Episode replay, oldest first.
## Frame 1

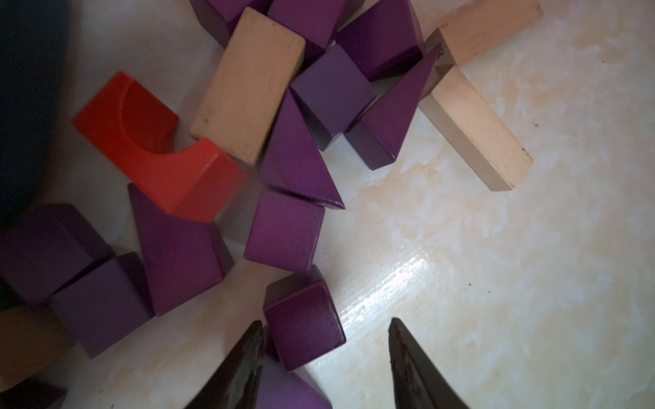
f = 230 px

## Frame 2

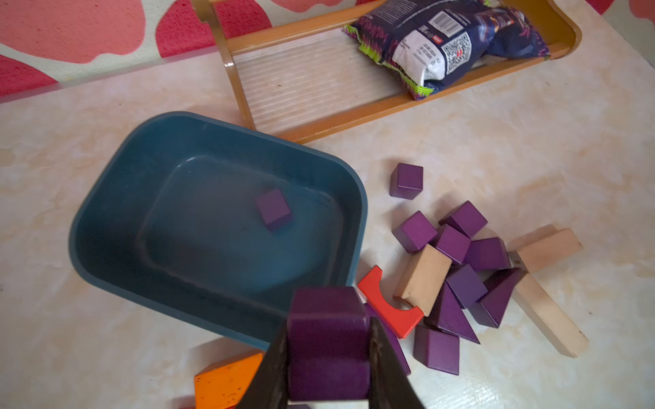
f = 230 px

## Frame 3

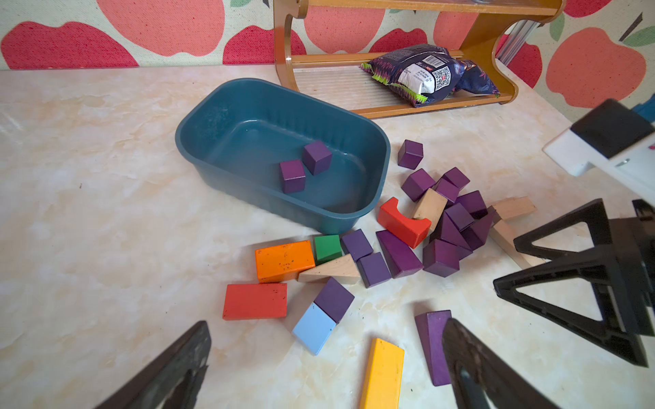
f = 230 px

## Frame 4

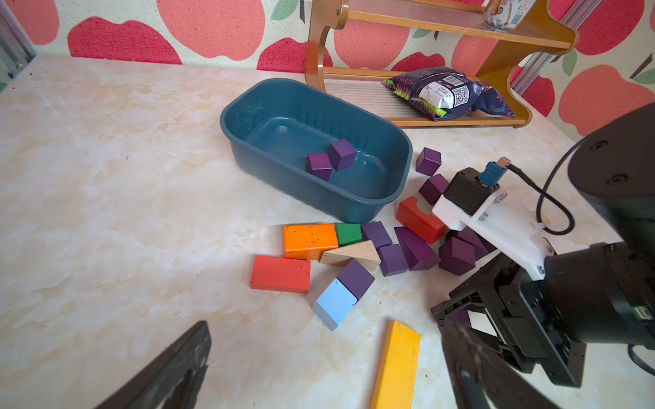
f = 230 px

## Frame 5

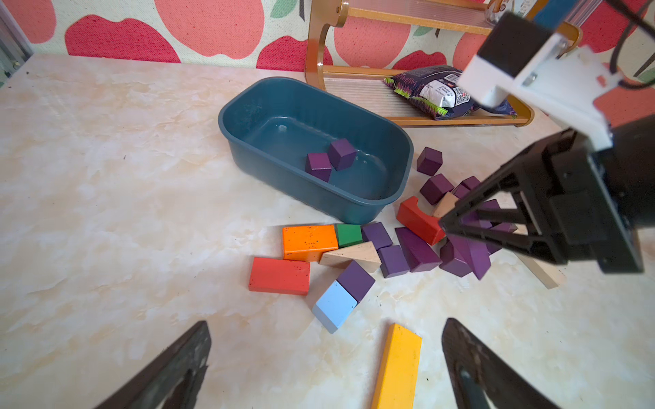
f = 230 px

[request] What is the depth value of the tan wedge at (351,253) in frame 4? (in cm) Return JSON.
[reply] {"result_cm": 25.0}
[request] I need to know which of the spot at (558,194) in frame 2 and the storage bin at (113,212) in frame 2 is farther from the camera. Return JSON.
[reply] {"result": "spot at (558,194) in frame 2"}
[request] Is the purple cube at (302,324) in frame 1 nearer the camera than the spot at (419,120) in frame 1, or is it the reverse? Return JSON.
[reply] {"result": "purple cube at (302,324) in frame 1"}
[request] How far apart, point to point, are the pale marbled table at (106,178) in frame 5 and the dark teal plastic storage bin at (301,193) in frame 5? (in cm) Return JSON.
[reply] {"result_cm": 23.5}
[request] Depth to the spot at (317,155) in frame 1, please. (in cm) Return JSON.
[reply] {"result_cm": 10.2}
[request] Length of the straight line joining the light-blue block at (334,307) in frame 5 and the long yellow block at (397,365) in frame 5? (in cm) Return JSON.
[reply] {"result_cm": 7.5}
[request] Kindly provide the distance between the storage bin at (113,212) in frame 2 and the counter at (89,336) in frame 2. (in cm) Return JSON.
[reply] {"result_cm": 11.8}
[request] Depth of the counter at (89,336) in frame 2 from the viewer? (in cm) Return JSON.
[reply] {"result_cm": 22.5}
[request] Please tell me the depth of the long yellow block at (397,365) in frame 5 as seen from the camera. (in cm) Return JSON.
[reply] {"result_cm": 20.9}
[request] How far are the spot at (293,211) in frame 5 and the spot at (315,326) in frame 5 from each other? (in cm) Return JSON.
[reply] {"result_cm": 13.0}
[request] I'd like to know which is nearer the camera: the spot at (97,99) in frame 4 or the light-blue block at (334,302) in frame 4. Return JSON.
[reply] {"result": "light-blue block at (334,302) in frame 4"}
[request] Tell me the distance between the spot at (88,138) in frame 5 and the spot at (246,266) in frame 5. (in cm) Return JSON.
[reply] {"result_cm": 27.7}
